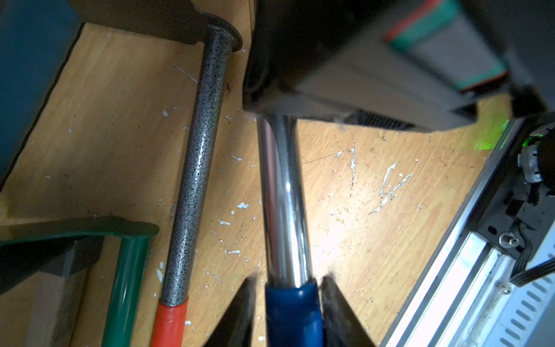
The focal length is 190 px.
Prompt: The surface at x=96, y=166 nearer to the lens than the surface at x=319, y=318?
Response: No

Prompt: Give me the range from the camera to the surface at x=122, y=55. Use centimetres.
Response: About 18.5 centimeters

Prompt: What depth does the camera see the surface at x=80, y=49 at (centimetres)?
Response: About 18.3 centimeters

